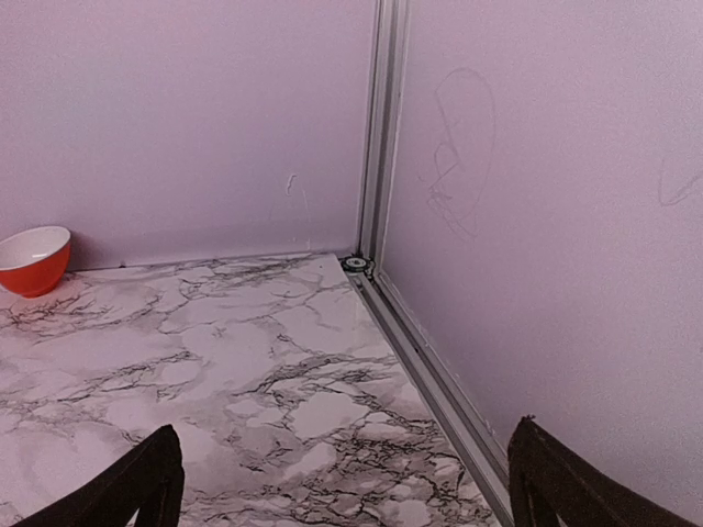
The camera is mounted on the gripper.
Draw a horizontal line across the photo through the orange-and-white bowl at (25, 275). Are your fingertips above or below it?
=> below
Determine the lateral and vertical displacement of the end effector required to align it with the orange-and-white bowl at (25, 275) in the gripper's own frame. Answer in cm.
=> 34.2 cm left, 6.2 cm down
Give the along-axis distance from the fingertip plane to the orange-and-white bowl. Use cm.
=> approx. 21.2 cm
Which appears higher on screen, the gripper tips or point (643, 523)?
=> the gripper tips
